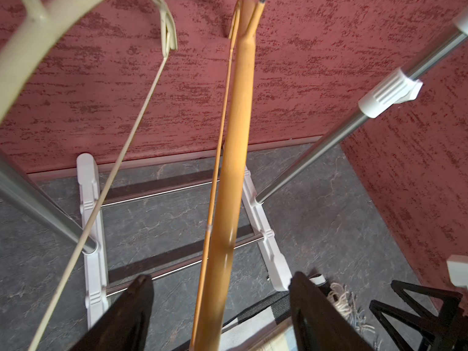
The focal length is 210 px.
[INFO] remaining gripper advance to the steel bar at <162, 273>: 22.1 centimeters
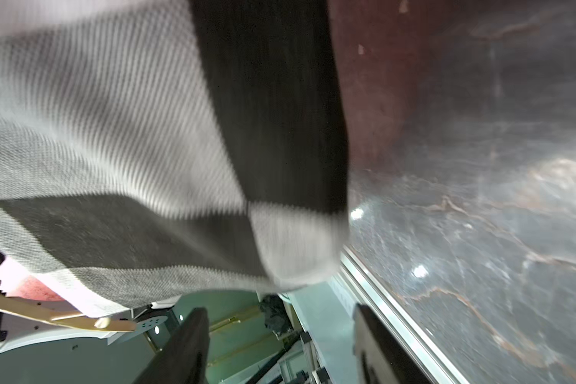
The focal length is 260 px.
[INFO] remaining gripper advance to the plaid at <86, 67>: 1.0 centimeters
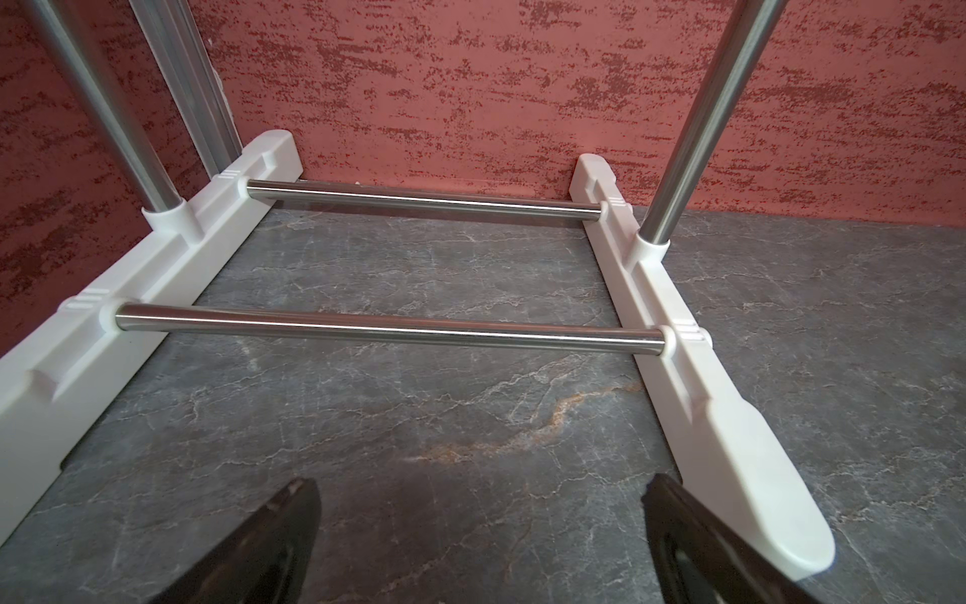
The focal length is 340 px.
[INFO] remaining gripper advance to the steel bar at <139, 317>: 11.4 centimeters
